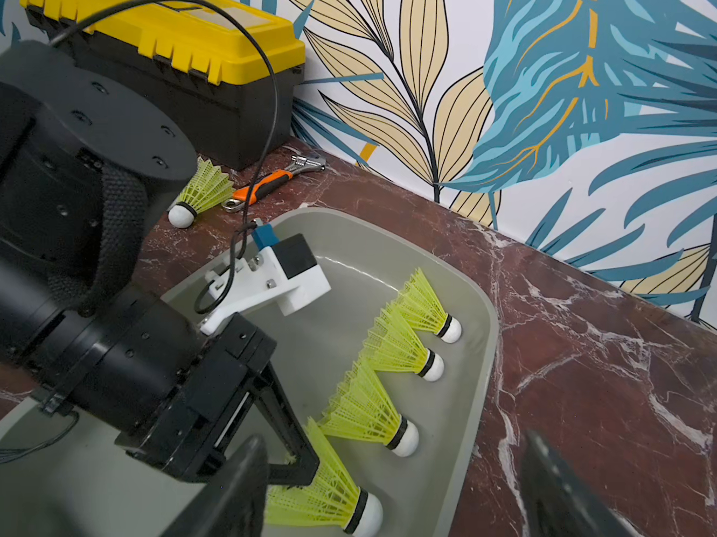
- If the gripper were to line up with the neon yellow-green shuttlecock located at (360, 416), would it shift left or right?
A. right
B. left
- B. left
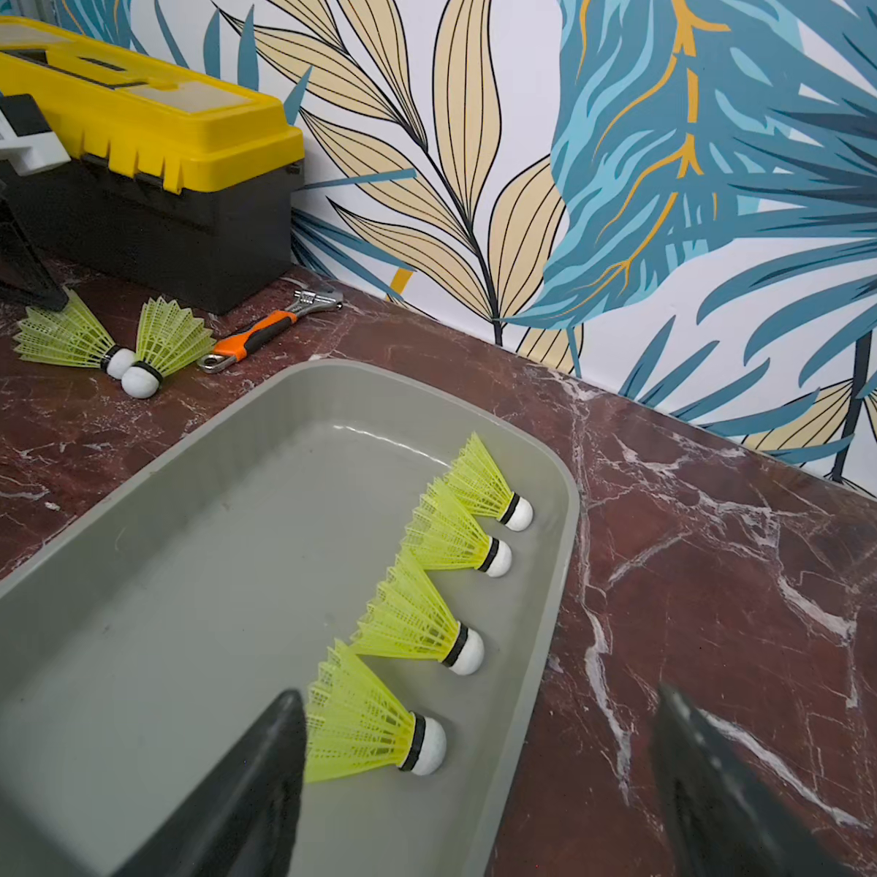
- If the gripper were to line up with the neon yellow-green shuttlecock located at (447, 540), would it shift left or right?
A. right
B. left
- B. left
